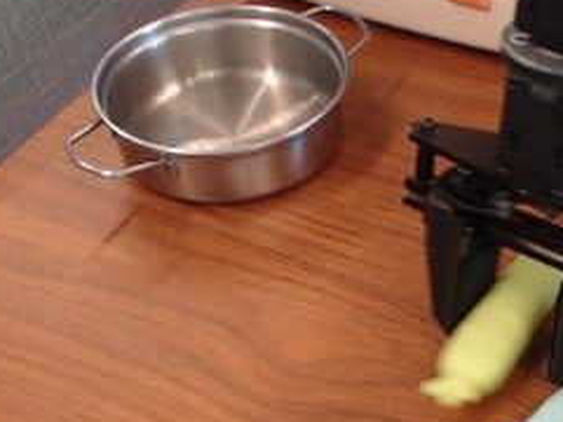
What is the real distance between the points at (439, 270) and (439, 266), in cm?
0.2
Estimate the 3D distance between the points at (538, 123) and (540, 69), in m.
0.023
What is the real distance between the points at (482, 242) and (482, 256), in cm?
0.5
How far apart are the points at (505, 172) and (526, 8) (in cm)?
5.5
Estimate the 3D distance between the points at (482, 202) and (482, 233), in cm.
1.0
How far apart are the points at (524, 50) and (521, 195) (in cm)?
4.7
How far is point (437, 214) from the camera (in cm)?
46.6
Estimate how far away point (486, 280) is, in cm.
50.0
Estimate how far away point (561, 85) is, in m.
0.412
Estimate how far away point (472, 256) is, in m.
0.482
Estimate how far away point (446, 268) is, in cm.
47.6
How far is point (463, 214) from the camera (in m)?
0.462
